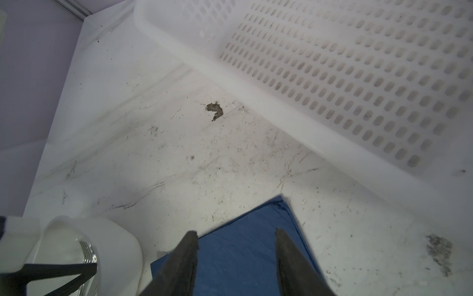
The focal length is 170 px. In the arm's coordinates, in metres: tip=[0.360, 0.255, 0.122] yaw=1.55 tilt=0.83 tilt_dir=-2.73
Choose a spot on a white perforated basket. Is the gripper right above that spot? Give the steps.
White perforated basket: at (332, 64)
Going straight down, the gripper lands at: (270, 215)
Error right in the image ≈ 0.082 m
Error up in the image ≈ 0.152 m
Image right, in the arm's axes = (cos(yaw), sin(yaw)) = (cos(1.55), sin(1.55)) = (0.021, 1.000)
Image up, in the arm's axes = (-sin(yaw), cos(yaw)) = (-1.000, 0.021)
Move = error right × image right + error up × image up = 0.082 × (0.021, 1.000) + 0.152 × (-1.000, 0.021) = (-0.150, 0.085) m
New position = tip + move = (0.360, 0.255) + (-0.150, 0.085) = (0.210, 0.340) m
Distance to move = √((-0.150)² + 0.085²) = 0.172 m
Lined up (within 0.02 m)? 0.172 ≥ 0.02, so no
